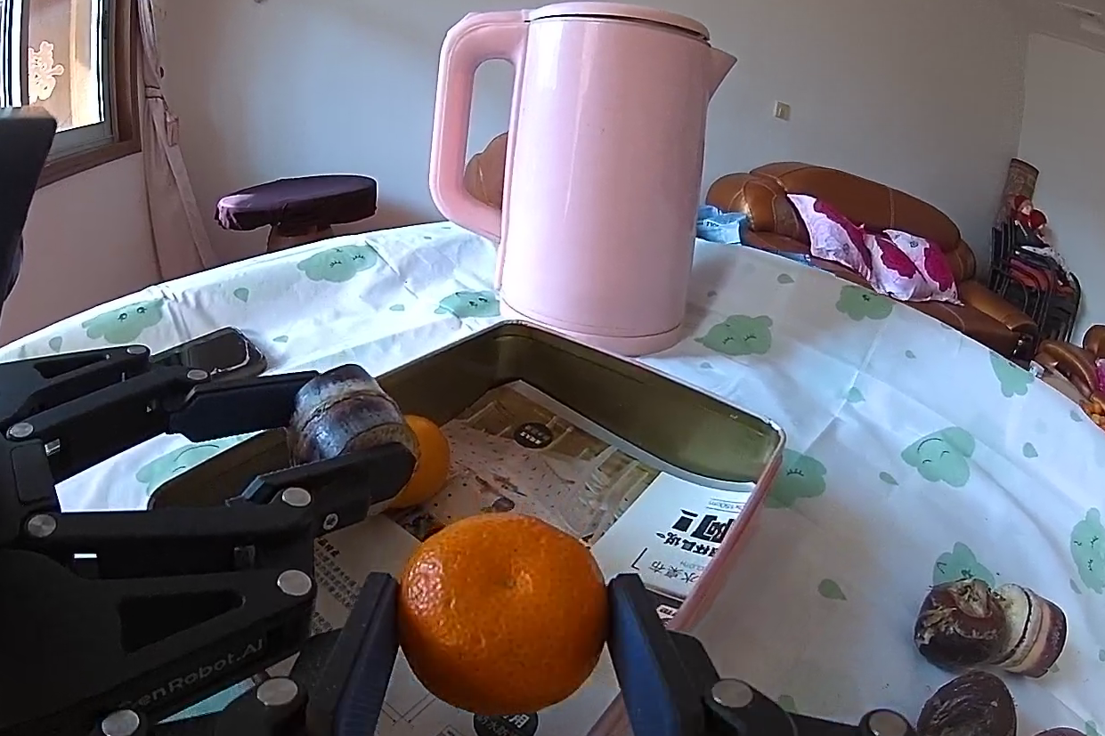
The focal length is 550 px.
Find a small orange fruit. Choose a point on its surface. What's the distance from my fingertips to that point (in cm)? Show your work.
Where the fingertips would meet: pixel (504, 596), depth ≈ 12.9 cm
Small orange fruit: pixel (500, 597), depth ≈ 10.5 cm
Ahead = object depth - fingertip depth = 10.5 - 12.9 = -2.4 cm
Right of the fingertips ≈ -0.1 cm
Down from the fingertips ≈ -0.7 cm
Distance = √(ahead² + right² + down²) = √((-2.4)² + (-0.1)² + (-0.7)²) = 2.5 cm
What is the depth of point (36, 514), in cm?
8.5
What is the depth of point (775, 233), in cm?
205.3
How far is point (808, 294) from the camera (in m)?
0.363
